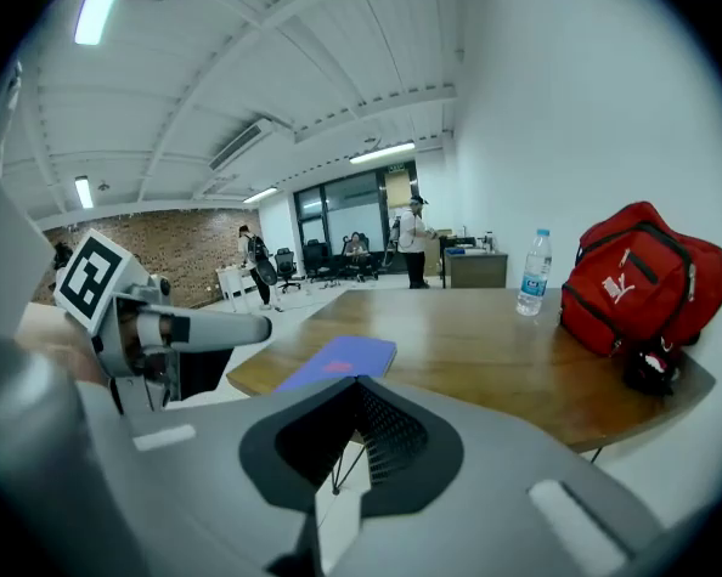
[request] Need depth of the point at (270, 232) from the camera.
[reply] 5.04 meters
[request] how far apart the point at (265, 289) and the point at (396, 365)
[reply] 3.18 meters
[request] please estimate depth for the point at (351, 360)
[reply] 0.33 meters
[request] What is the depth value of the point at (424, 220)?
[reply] 3.61 meters
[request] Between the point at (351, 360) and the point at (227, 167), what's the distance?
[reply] 3.84 meters
